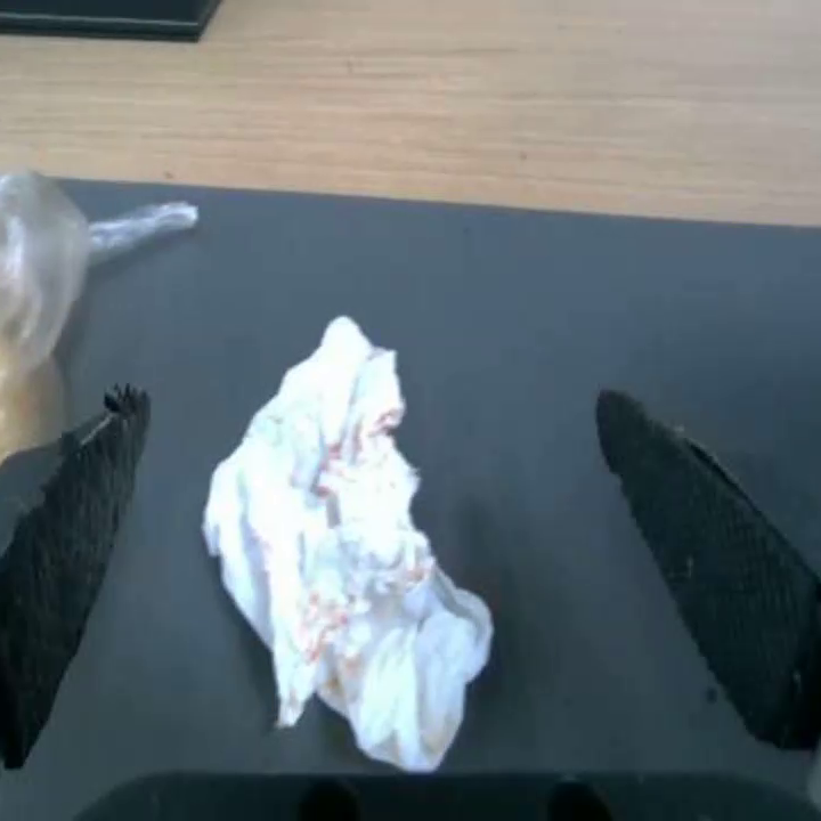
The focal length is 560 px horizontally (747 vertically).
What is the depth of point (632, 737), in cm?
13.5
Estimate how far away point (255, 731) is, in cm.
13.6
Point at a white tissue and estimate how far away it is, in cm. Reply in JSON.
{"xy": [330, 568], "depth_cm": 12.4}
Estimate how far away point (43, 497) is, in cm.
8.5
